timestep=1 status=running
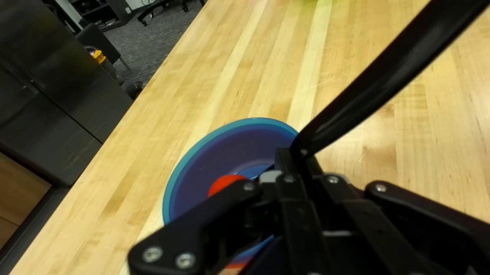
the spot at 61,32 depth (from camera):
2.183 m
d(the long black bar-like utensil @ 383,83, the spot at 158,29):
4.625 m
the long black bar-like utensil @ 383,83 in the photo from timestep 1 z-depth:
0.095 m
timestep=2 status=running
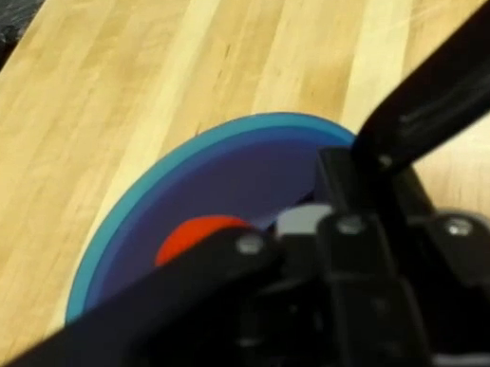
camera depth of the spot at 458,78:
0.117 m
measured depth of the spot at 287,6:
0.404 m
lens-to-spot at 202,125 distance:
0.377 m
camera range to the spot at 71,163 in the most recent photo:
0.417 m
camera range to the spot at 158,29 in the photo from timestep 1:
4.214 m
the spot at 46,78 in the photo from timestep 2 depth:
0.499 m
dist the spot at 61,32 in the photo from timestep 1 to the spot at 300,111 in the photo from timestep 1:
2.516 m
